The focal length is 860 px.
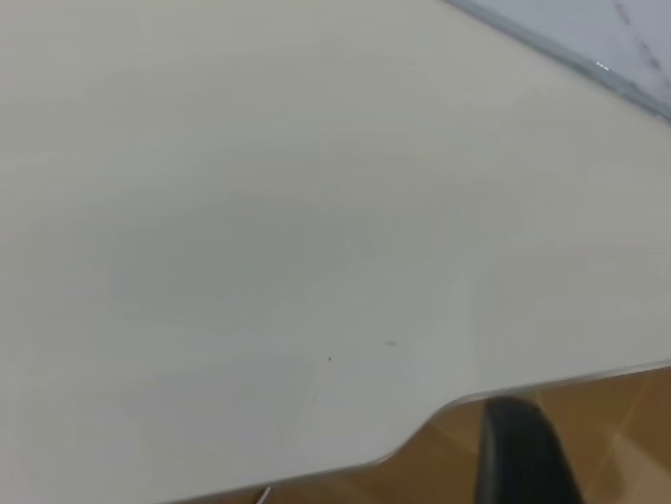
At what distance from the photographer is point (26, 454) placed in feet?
1.413

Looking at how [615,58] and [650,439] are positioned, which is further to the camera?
[650,439]

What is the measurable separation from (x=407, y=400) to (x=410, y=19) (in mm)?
240

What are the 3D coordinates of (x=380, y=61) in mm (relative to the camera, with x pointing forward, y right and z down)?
(529, 27, -117)

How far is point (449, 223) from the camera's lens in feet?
1.617

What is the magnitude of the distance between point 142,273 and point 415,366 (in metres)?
0.156

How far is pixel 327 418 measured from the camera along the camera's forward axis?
1.465 ft

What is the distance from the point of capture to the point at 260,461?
43.6 centimetres

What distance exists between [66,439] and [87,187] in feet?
0.461

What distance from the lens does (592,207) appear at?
50.2 centimetres

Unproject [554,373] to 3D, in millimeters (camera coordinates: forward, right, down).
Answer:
(463, 117, 65)

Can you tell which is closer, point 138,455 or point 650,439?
point 138,455

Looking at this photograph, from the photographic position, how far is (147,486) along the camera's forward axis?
42.9 cm

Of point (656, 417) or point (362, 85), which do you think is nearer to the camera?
point (362, 85)

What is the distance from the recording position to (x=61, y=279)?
0.465m

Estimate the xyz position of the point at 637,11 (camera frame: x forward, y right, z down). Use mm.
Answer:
(555, 192, -153)

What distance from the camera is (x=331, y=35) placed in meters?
0.533

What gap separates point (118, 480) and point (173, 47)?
25.6 centimetres

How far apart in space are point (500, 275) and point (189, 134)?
196 mm

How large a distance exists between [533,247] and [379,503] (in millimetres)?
899

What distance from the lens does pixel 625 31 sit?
0.549 metres
